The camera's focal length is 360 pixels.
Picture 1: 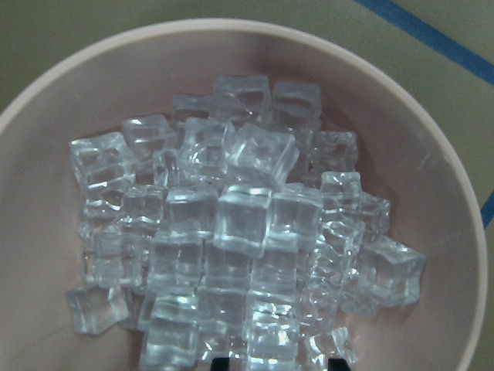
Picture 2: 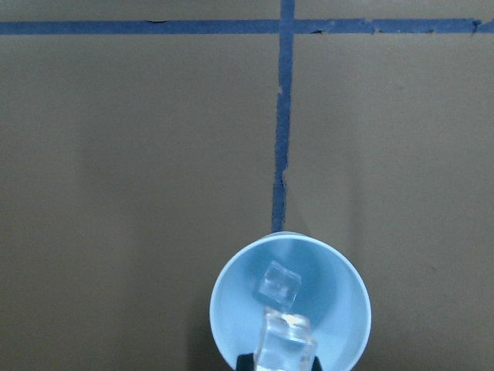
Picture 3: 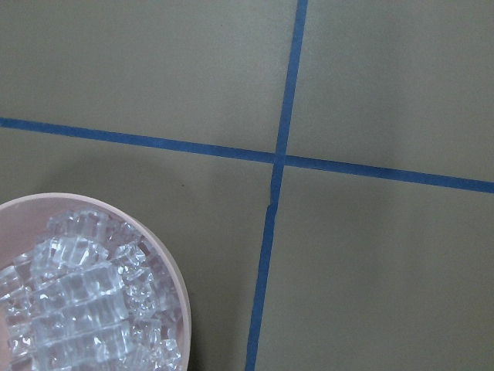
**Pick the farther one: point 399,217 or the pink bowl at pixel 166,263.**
Point 399,217.

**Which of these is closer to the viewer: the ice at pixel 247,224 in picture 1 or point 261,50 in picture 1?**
Point 261,50 in picture 1.

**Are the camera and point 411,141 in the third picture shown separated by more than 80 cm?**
No.

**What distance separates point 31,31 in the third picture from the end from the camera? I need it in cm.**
~20.6 cm.

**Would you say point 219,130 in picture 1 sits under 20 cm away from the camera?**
Yes.

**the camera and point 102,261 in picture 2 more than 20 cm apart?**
Yes.

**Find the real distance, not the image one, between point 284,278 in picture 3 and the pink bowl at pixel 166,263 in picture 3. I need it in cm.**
~13.2 cm.

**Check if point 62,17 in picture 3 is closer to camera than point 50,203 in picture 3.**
No.

